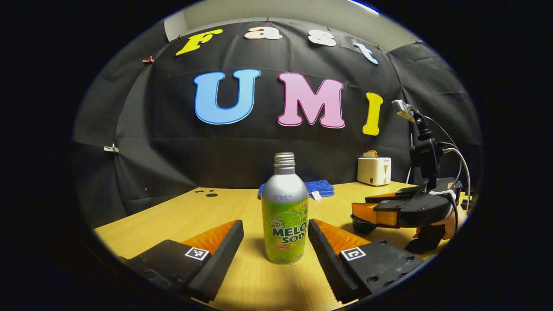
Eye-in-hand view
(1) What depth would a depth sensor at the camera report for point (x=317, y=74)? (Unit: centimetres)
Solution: 55.7 cm
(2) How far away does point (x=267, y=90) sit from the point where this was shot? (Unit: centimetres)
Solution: 55.1 cm
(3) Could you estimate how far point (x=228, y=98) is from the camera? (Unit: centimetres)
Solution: 54.0 cm
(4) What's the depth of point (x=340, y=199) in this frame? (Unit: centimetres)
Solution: 48.0 cm
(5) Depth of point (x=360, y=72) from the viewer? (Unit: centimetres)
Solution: 57.9 cm
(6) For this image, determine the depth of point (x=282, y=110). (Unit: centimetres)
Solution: 57.5 cm
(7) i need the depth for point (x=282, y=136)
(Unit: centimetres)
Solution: 60.1 cm
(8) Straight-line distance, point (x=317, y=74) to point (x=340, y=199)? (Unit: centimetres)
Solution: 67.3 cm
